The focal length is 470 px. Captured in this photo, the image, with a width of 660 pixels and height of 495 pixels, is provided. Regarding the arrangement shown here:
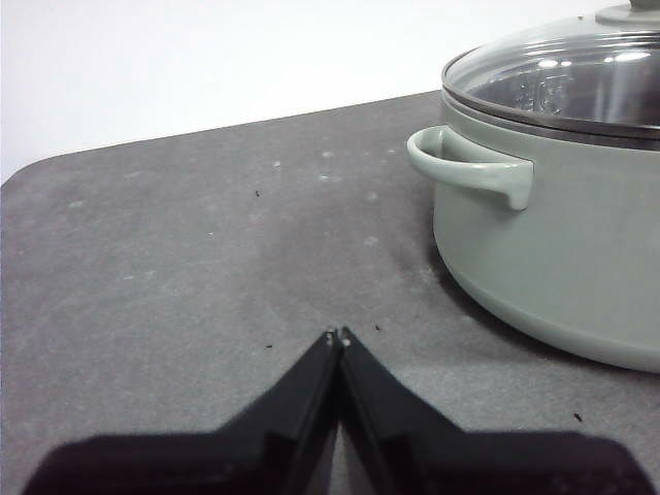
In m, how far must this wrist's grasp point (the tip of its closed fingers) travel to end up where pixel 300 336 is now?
0.19

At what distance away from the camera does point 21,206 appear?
0.59 m

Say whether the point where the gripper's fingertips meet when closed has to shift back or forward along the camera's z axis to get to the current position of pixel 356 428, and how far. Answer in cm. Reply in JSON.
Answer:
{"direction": "back", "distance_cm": 3.9}

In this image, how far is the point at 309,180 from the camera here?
21.05 inches

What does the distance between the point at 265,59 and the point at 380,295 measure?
0.52 m

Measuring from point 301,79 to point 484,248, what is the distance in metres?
0.57

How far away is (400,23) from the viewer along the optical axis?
0.72 m

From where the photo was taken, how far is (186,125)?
761 millimetres

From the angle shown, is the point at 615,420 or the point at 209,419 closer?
the point at 615,420

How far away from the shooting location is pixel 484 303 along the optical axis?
0.29 m

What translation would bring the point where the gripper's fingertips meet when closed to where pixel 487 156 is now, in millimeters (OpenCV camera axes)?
(75, -73, 102)

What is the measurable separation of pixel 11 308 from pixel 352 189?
32.7cm

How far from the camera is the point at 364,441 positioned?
85 mm

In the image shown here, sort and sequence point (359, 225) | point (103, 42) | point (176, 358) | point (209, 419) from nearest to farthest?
point (209, 419)
point (176, 358)
point (359, 225)
point (103, 42)

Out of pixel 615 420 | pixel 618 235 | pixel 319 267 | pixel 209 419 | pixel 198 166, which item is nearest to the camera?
pixel 618 235

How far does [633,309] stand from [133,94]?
0.73 metres

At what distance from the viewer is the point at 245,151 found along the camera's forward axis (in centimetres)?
64.8

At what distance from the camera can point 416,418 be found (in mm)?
83

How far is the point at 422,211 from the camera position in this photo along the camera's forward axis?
0.44 m

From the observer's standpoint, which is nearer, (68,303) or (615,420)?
(615,420)

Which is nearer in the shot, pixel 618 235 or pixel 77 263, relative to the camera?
pixel 618 235

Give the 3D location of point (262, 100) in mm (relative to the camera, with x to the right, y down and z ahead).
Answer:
(-122, -239, 758)

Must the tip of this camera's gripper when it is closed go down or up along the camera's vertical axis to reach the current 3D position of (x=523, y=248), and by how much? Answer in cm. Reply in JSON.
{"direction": "up", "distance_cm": 2.7}

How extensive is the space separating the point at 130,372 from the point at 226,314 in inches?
2.91

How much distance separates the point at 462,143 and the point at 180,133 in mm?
621

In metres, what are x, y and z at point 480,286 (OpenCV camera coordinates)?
(0.084, 0.023, 0.278)

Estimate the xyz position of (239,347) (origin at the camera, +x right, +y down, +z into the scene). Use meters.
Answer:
(-0.066, 0.067, 0.316)
